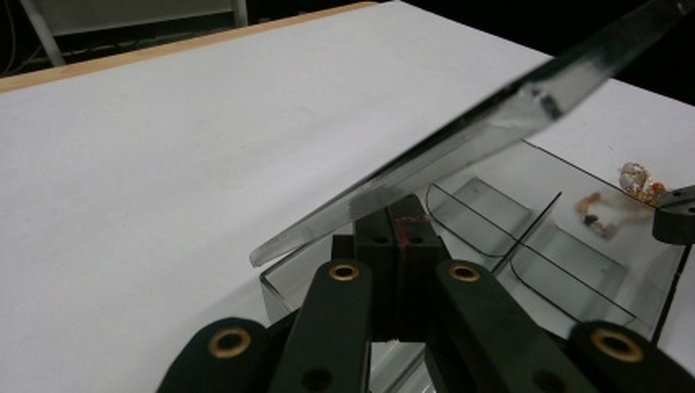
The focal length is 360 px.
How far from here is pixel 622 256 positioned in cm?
22.1

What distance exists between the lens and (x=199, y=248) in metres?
0.199

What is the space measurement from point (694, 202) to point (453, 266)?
0.175m

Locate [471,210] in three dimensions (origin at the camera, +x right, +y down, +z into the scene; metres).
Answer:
(0.082, 0.009, 0.236)

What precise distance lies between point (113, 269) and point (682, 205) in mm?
287

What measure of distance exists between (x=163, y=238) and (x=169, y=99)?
153 mm

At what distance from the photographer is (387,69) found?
1.235 feet

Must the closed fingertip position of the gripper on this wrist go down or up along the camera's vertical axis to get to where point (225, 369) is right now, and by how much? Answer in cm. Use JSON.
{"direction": "down", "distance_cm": 1.7}

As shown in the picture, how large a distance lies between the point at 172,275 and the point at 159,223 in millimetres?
40

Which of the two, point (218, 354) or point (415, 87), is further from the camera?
point (415, 87)

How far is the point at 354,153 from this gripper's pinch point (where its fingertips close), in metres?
0.163

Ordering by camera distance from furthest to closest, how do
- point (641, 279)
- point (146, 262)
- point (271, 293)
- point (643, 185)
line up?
point (643, 185), point (641, 279), point (146, 262), point (271, 293)

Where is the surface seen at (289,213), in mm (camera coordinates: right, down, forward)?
(-37, 11, 223)

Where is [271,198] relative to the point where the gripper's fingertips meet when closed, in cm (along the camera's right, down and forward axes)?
(-5.9, -0.6, 11.7)

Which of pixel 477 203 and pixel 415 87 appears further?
pixel 415 87

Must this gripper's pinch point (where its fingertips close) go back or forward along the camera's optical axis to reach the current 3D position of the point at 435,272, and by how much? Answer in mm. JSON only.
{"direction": "back", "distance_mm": 41}

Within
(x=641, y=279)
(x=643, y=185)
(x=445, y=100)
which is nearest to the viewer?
(x=641, y=279)

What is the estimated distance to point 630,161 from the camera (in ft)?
0.967

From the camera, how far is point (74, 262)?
0.609 ft

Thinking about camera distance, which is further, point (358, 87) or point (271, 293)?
point (358, 87)

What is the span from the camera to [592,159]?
0.960 feet

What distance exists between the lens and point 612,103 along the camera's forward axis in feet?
1.206

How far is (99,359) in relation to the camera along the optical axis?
0.154 meters

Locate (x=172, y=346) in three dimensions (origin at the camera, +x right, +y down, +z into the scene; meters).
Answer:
(-0.080, 0.068, 0.161)

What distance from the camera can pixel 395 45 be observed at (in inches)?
16.76

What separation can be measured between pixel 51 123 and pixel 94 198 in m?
0.100

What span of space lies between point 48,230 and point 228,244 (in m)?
0.101
